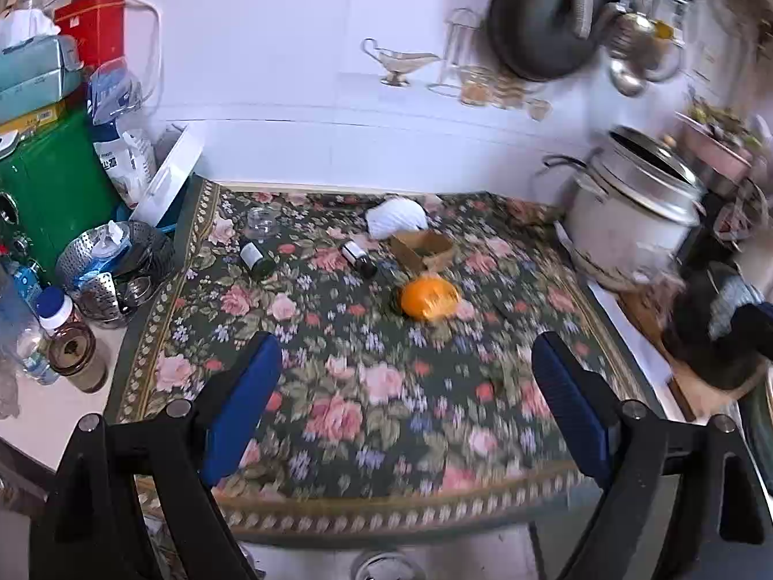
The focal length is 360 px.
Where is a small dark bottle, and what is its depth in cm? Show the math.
Position in the image: (353, 253)
Opposite edges: (345, 243), (373, 277)
Size in pixels = sqrt((373 - 345)^2 + (277 - 243)^2) = 44 px
Physical size ≈ 7.0 cm
Distance from the camera = focal length * physical size / size in pixels = 360 * 7.0 / 44 = 57.3 cm
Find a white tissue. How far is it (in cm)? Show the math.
Position in the image: (400, 214)
Opposite edges: (368, 223), (423, 210)
Size in pixels = sqrt((423 - 368)^2 + (223 - 210)^2) = 57 px
Physical size ≈ 10.1 cm
Distance from the camera = focal length * physical size / size in pixels = 360 * 10.1 / 57 = 63.8 cm
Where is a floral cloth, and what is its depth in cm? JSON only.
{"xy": [391, 420], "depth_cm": 36.6}
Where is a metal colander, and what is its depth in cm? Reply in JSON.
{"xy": [106, 305], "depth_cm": 33.0}
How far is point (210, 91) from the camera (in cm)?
51.6
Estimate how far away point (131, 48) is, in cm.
41.9
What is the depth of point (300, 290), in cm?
50.0
